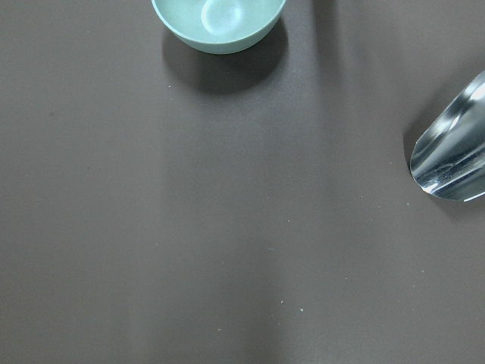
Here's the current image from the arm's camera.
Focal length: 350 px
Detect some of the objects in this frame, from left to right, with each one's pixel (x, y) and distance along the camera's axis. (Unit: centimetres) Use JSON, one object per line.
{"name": "light green bowl", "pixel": [219, 26], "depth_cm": 37.8}
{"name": "shiny metal scoop", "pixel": [447, 161], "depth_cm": 32.5}

